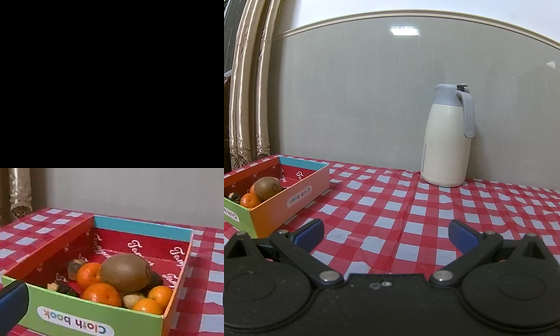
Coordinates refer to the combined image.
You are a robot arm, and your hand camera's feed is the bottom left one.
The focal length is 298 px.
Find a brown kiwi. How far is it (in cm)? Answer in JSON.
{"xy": [125, 272], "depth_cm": 31.3}
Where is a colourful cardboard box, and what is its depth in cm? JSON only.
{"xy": [111, 329], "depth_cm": 24.3}
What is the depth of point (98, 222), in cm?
48.5
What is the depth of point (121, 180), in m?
0.72
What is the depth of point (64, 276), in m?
0.39
